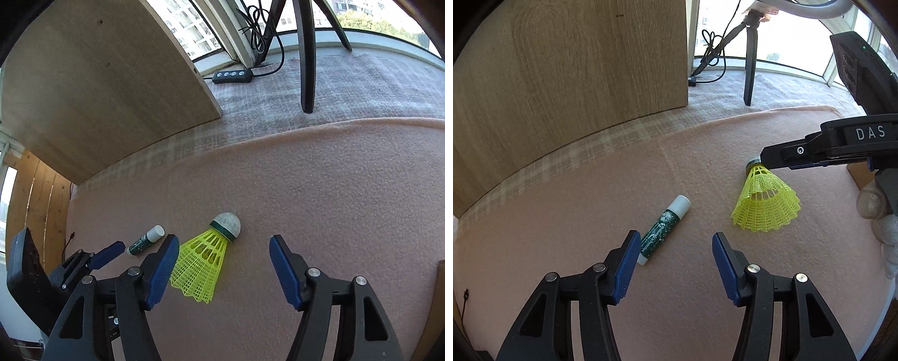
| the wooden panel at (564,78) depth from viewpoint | 0.135m |
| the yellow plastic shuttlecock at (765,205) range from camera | 0.159m |
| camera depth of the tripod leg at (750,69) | 0.224m |
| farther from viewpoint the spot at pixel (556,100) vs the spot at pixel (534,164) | the spot at pixel (534,164) |
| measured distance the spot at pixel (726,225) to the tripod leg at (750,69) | 0.266m |
